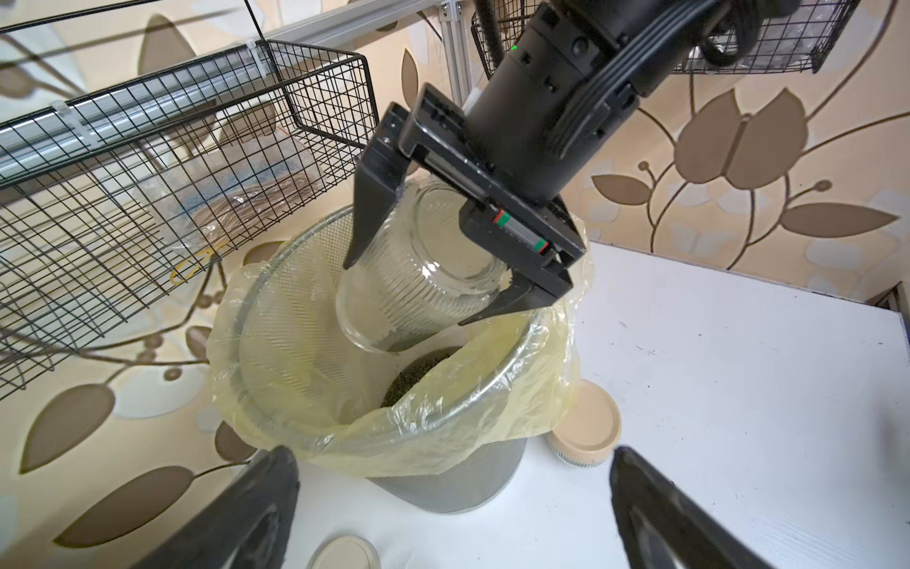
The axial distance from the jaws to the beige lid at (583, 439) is 16.8cm.
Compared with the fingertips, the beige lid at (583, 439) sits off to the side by 13.7cm to the right.
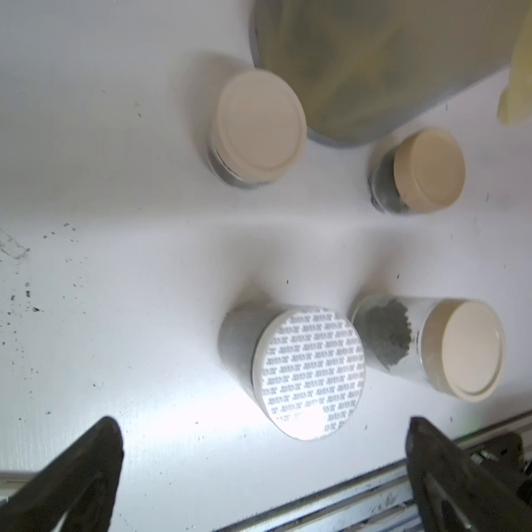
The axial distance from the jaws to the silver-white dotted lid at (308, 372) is 8.4cm.
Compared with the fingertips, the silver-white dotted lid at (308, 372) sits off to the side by 2.9cm to the right.
